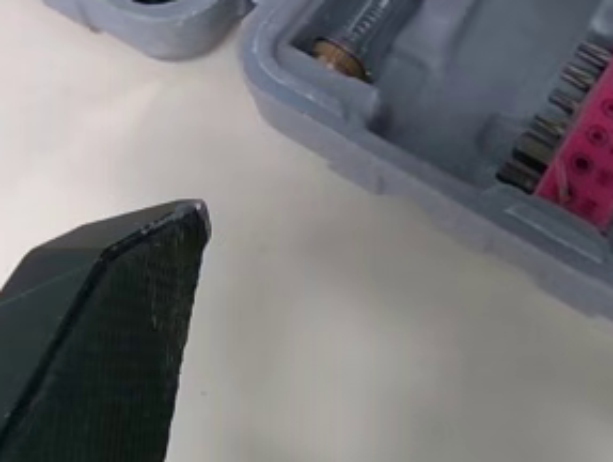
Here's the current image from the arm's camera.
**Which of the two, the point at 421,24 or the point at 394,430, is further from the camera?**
point at 421,24

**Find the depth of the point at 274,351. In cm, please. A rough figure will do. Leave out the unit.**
16

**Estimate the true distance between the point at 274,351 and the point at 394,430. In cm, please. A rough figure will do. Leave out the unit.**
3

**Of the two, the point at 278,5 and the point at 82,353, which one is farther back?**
point at 278,5

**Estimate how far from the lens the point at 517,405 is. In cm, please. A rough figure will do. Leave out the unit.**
16

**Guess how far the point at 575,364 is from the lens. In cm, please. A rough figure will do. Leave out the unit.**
16

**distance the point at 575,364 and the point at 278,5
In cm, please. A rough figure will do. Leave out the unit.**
10

